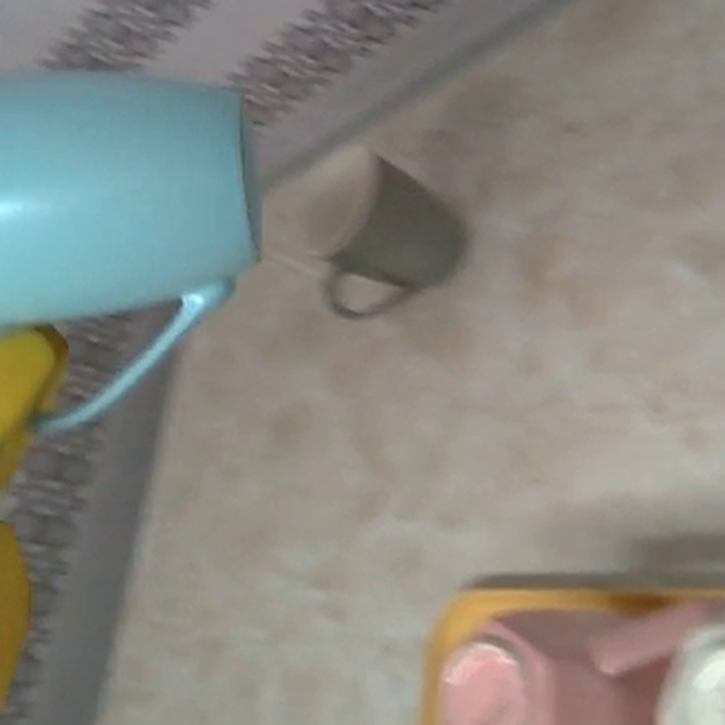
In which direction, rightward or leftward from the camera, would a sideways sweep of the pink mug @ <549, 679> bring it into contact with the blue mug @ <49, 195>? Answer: leftward
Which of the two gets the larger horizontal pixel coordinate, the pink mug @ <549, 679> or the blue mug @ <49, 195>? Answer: the pink mug
